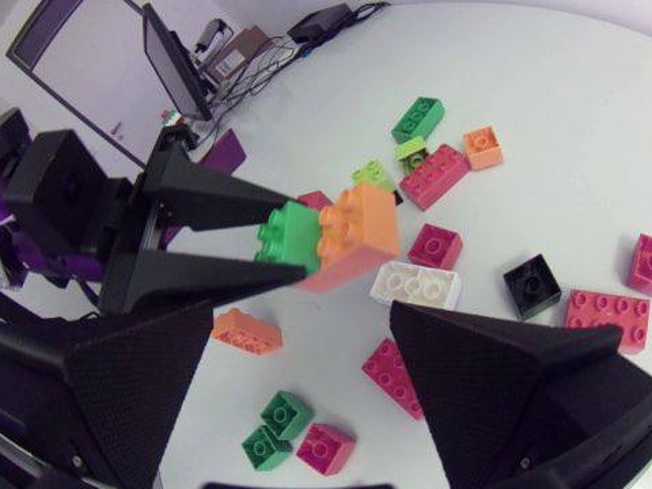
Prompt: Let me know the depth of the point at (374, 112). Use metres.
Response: I'd estimate 0.401 m.

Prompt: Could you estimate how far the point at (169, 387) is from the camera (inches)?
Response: Maybe 3.1 in.

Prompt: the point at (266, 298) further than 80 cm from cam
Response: No

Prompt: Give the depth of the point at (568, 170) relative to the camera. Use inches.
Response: Its depth is about 7.7 in.

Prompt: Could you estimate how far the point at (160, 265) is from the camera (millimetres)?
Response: Somewhere near 120 mm.

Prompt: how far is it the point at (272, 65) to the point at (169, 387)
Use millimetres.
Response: Somewhere around 1012 mm.

